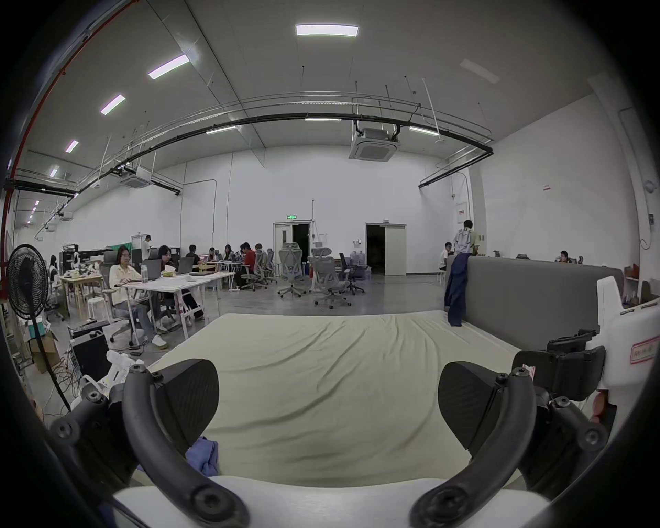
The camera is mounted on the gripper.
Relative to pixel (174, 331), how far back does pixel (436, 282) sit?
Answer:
4.06 m
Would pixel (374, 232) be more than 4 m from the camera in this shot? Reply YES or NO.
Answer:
YES
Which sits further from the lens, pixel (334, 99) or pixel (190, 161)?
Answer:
pixel (190, 161)
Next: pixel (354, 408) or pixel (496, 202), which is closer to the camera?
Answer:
pixel (354, 408)
